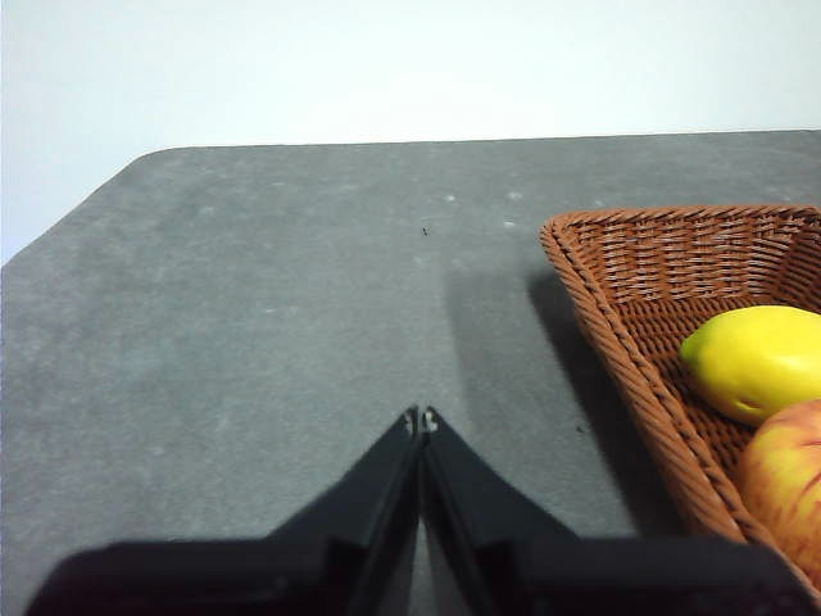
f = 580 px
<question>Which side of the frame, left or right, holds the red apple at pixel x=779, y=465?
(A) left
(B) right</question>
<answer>B</answer>
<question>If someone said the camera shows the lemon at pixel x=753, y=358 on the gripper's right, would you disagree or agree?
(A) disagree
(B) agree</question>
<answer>B</answer>
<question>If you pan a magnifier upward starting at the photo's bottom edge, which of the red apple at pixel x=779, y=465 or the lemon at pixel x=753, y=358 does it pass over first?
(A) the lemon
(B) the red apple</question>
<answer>B</answer>
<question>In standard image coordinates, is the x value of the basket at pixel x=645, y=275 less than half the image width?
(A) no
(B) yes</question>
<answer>A</answer>
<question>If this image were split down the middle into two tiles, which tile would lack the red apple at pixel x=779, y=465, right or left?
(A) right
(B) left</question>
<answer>B</answer>
